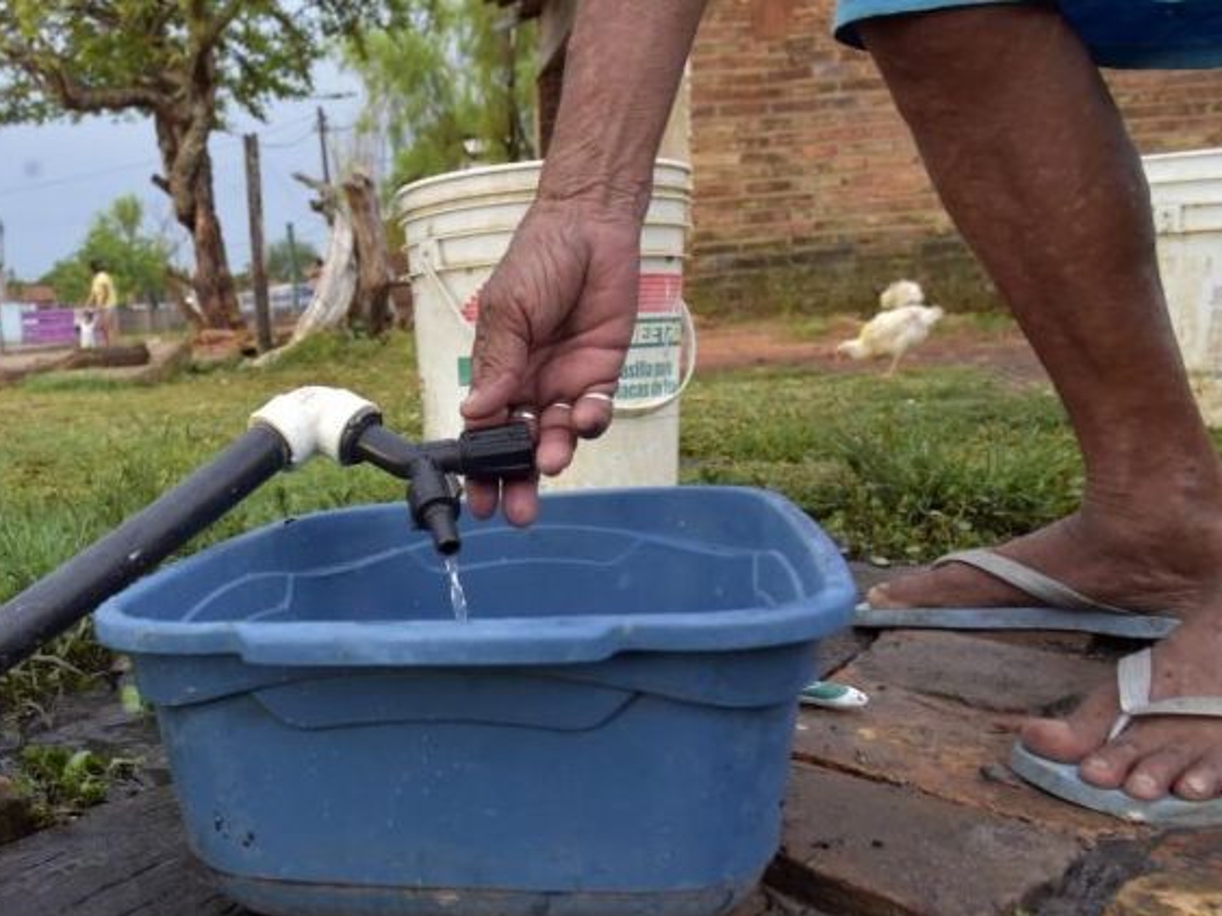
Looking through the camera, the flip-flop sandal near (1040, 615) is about 54.6 inches away.
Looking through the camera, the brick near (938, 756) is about 47.4 inches away.
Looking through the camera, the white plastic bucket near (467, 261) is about 70.3 inches away.
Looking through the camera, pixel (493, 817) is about 36.8 inches away.
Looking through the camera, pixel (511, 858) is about 37.0 inches away.
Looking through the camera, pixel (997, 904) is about 39.7 inches away.
